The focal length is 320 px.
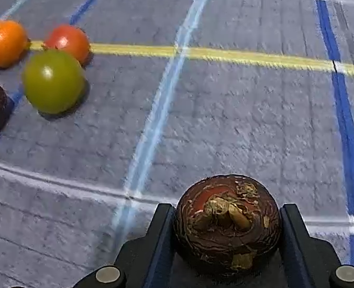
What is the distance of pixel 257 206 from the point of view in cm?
10.3

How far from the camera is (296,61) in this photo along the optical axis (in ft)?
0.630

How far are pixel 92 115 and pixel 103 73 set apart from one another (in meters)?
0.037

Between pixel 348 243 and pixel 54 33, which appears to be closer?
pixel 348 243

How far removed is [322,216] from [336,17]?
178 millimetres

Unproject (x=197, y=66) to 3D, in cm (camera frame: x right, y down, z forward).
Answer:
(1.2, -4.8, 19.8)

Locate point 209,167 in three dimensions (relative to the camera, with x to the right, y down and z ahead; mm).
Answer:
(15, 11, 152)

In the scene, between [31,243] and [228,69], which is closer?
[31,243]

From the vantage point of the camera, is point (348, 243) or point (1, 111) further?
point (1, 111)

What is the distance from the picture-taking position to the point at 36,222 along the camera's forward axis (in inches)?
5.65

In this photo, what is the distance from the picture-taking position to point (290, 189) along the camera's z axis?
0.139 metres

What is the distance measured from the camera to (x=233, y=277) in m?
0.106

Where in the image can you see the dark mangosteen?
[227,226]

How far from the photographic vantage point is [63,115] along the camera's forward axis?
7.28 inches

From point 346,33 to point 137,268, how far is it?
0.720ft

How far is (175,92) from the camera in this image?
186mm

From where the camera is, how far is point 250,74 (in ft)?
0.619

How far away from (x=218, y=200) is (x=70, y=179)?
3.43 inches
